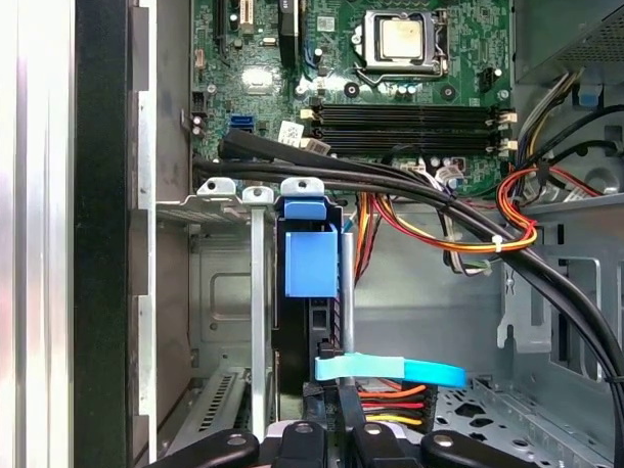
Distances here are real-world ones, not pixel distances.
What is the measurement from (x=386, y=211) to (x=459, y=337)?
0.145 meters

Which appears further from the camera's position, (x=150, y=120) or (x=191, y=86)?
(x=191, y=86)

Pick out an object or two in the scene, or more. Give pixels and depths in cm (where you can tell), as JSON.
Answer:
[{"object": "disk", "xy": [312, 262], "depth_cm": 16.1}, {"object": "light blue flat cable", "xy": [389, 370]}, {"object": "metal drive cage", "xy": [220, 211]}]

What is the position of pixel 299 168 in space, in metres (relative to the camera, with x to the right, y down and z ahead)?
(-0.007, -0.038, 0.234)

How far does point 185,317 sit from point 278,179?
13.1cm

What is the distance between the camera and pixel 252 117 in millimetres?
298

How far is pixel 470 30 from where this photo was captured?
0.318m

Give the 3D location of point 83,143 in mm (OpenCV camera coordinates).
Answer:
(-81, -32, 141)

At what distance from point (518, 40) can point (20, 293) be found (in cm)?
43.7

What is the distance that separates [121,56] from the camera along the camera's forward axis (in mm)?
143

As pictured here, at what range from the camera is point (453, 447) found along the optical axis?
10.1cm

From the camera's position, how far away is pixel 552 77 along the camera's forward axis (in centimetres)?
31.5

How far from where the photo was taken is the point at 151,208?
0.150 m

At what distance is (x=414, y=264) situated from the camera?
32.5 cm

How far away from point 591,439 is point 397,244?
6.77 inches

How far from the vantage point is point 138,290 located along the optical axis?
0.482ft

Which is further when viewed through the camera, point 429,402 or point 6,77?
point 6,77

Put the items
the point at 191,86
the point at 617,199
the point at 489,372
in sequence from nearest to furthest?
1. the point at 617,199
2. the point at 191,86
3. the point at 489,372
